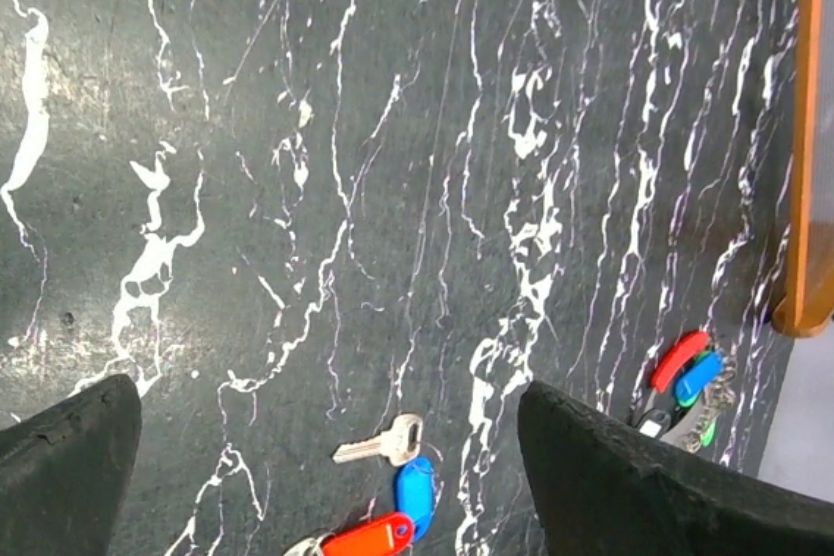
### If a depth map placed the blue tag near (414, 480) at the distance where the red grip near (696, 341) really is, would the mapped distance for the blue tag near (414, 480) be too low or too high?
too high

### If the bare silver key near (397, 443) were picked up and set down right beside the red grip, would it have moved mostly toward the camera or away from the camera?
away from the camera

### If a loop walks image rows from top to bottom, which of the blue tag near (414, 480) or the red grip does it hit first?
the red grip

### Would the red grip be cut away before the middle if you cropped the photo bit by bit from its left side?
no

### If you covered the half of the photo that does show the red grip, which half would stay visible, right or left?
left

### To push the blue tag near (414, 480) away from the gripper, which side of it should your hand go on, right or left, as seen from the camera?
left

